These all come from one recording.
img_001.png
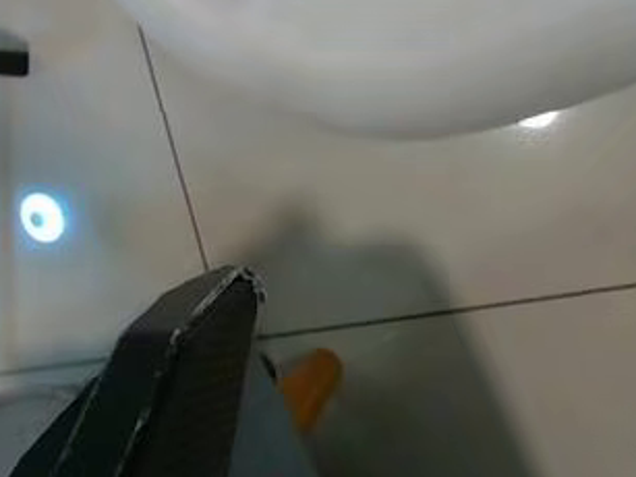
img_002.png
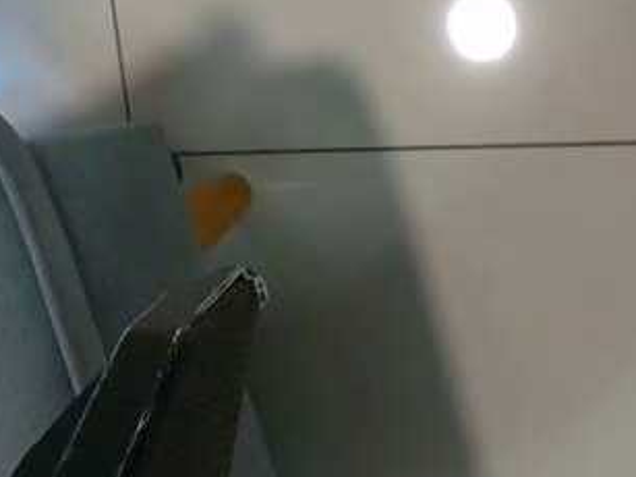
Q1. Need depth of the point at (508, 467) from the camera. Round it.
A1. 0.77 meters

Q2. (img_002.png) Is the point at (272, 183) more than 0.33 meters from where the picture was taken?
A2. yes

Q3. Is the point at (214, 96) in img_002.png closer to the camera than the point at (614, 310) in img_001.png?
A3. no

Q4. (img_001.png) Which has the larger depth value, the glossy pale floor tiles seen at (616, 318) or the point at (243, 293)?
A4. the glossy pale floor tiles seen at (616, 318)

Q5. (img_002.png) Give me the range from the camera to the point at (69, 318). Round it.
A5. 0.42 meters

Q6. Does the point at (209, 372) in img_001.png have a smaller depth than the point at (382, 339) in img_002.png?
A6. yes

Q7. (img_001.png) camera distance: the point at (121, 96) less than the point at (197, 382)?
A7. no

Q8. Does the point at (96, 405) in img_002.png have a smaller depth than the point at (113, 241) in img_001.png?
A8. yes

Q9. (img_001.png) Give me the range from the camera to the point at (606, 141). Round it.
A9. 0.66 meters

